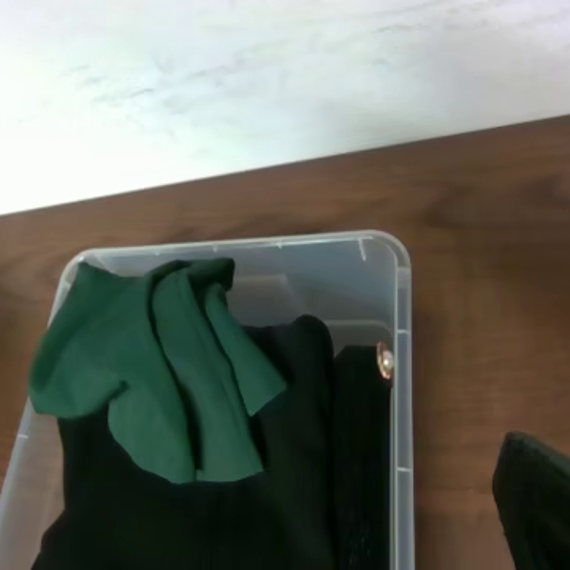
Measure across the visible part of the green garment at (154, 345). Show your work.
True size ≈ 13.5 cm
Opposite edges: (152, 272), (159, 474)
Apparent size = √((159 - 152)² + (474 - 272)²) = 202 px
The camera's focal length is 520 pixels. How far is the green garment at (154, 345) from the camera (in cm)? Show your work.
Depth = focal length · true size / apparent size = 520 · 13.5 / 202 = 34.8 cm
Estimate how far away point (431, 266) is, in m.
0.464
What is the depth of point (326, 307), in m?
0.439
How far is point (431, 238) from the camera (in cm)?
47.6
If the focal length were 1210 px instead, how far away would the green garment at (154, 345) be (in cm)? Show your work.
Depth = focal length · true size / apparent size = 1210 · 13.5 / 202 = 80.9 cm
